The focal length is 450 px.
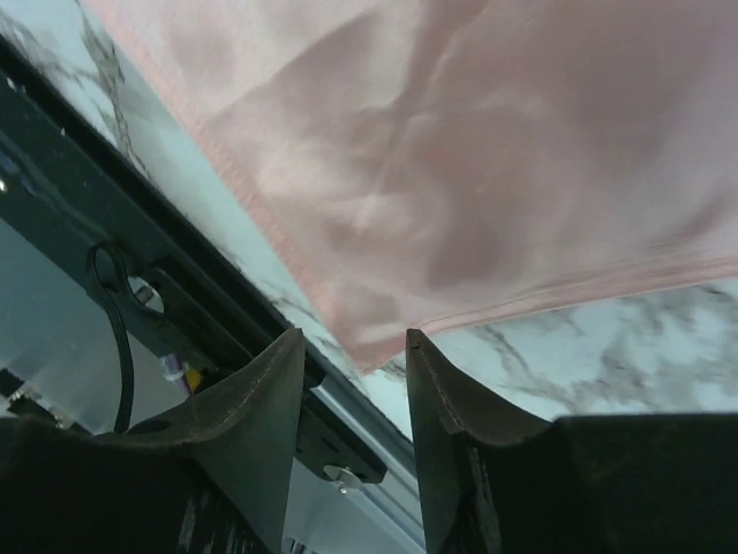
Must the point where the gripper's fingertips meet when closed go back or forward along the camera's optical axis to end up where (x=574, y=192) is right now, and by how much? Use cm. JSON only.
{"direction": "back", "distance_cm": 2.4}

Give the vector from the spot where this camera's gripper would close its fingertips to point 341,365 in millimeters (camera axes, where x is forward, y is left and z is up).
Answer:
(88, 10, -25)

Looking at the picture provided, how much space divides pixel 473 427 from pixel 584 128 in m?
0.08

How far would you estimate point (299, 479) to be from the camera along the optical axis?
0.39 metres

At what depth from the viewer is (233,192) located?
183mm

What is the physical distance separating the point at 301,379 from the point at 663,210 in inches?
4.51

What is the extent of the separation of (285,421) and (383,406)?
0.14 m

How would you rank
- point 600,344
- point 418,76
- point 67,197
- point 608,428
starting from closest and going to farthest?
point 608,428, point 418,76, point 600,344, point 67,197

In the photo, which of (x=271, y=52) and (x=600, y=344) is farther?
(x=600, y=344)

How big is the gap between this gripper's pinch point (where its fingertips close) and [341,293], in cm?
5.1

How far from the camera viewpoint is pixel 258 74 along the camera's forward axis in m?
0.14

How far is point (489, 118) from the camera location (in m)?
0.12

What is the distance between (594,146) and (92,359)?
43.3 centimetres

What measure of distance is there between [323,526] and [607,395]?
15.12 inches

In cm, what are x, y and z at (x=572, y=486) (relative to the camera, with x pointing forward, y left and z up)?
(3.5, -1.6, -1.6)

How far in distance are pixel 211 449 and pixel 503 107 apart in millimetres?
104

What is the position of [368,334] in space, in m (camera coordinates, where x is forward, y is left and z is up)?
(0.209, 0.002, -0.025)

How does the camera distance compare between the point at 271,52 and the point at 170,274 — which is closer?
the point at 271,52

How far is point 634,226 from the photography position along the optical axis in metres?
0.12

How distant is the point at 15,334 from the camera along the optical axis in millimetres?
451

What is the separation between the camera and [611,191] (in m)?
0.12

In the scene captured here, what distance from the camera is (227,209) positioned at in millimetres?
191

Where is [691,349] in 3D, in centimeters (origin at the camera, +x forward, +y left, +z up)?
(14.3, -10.2, -2.2)

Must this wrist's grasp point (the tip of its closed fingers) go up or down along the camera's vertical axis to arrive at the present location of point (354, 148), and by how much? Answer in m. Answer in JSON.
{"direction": "up", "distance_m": 0.062}

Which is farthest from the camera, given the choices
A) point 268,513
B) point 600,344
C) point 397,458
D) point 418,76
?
point 397,458

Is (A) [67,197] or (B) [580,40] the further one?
(A) [67,197]

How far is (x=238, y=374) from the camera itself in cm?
10.5
